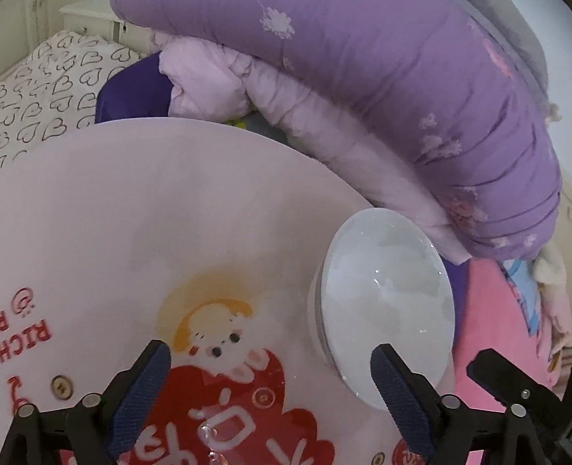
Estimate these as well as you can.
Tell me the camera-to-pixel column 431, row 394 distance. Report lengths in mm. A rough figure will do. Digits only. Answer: 73
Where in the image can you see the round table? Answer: column 105, row 211
